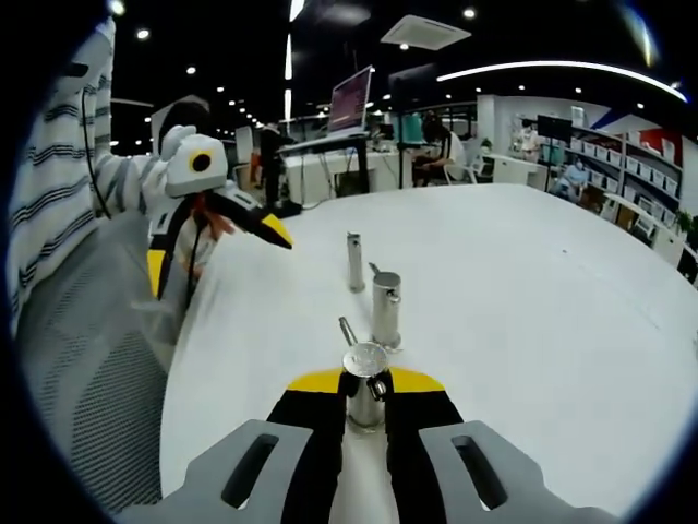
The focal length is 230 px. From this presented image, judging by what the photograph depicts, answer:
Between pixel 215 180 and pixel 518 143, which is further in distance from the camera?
pixel 518 143

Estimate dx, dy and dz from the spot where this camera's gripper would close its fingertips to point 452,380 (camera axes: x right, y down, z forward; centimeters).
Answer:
(6.5, 2.2, 2.3)

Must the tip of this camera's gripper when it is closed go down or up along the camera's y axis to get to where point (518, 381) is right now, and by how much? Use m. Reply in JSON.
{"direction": "down", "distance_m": 0.027}

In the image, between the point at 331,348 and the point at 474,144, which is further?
the point at 474,144

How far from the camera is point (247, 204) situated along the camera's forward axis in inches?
9.79

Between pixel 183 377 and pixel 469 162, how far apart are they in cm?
260.9

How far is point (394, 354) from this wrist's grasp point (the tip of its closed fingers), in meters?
0.057

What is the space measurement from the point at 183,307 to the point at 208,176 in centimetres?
17.6

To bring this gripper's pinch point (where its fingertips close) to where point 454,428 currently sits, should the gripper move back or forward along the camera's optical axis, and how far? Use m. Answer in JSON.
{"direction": "back", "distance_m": 0.069}

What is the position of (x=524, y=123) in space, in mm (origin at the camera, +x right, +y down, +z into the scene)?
(3639, -3179, 3420)

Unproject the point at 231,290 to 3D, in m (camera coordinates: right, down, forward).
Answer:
(-0.166, 0.031, 0.267)

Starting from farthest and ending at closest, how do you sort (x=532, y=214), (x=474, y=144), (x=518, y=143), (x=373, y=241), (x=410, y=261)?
1. (x=518, y=143)
2. (x=474, y=144)
3. (x=532, y=214)
4. (x=373, y=241)
5. (x=410, y=261)

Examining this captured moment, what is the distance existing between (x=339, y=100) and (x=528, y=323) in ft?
3.094

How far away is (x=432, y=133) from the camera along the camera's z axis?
72.98 inches

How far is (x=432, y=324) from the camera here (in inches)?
7.91

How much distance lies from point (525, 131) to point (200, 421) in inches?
203.41

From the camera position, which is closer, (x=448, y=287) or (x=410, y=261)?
(x=448, y=287)

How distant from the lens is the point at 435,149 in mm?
1996

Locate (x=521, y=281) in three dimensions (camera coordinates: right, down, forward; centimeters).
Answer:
(20.5, 1.7, 24.2)

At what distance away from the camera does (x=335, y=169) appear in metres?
1.872

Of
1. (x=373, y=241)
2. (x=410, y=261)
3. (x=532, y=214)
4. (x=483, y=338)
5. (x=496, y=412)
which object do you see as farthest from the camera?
(x=532, y=214)

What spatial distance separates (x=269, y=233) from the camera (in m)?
0.248

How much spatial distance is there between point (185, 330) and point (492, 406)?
30.3cm

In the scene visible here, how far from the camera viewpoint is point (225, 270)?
1.032ft

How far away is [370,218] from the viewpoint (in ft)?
1.477

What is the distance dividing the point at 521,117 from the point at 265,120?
609.7 cm

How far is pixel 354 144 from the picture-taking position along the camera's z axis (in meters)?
0.711
